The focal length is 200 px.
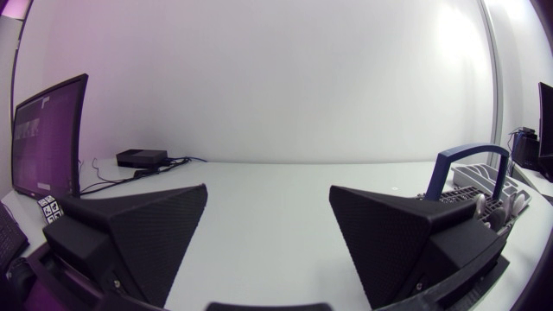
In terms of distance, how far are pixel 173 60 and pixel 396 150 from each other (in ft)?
3.584

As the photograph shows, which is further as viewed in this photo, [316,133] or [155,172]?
[316,133]

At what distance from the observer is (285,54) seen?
72.1 cm

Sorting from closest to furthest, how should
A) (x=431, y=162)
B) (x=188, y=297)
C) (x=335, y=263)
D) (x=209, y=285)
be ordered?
1. (x=188, y=297)
2. (x=209, y=285)
3. (x=335, y=263)
4. (x=431, y=162)

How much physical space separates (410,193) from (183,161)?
0.860m

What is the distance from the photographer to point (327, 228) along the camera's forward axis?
36.7 cm

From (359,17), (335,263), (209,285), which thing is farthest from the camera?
(359,17)

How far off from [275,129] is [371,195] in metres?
0.720

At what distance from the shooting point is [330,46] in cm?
69.9

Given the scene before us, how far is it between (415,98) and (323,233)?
0.775m

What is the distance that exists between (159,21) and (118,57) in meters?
0.312

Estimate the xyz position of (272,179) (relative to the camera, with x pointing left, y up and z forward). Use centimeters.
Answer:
(-1.4, -12.7, 64.4)

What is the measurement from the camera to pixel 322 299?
19.5 cm

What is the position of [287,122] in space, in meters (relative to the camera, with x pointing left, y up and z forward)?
(-0.076, 0.075, 0.781)

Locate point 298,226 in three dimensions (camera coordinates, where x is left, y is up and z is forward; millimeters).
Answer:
(-63, -179, 379)

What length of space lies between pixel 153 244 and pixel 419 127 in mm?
1026

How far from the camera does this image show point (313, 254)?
0.963ft

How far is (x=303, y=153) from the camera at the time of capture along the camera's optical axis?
80.0 centimetres

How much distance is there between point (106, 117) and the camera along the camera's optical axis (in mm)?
837

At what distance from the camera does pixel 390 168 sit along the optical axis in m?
0.685

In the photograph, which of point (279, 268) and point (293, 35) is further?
point (293, 35)

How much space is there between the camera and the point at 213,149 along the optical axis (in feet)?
2.710

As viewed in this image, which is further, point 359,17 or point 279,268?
point 359,17
